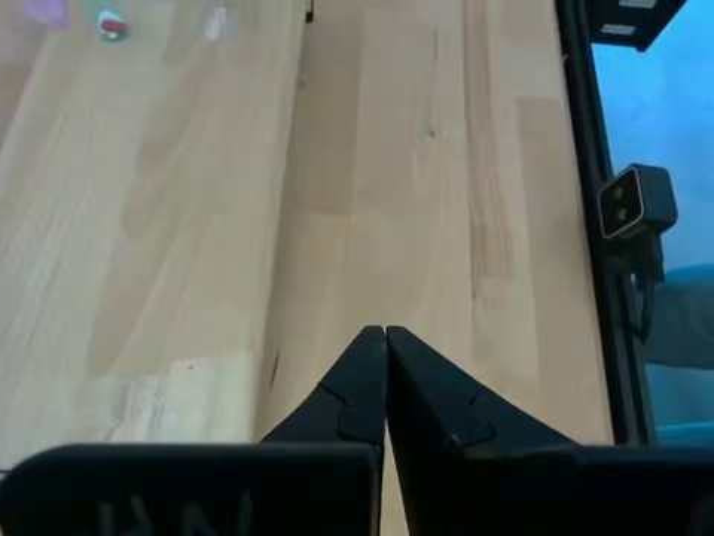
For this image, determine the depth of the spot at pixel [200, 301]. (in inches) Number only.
12
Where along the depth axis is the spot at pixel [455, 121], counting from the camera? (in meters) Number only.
0.42
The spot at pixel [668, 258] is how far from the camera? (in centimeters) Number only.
133
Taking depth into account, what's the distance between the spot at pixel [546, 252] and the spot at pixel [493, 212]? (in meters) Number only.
0.05
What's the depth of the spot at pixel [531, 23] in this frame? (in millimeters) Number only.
480
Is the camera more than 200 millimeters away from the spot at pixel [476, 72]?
Yes.
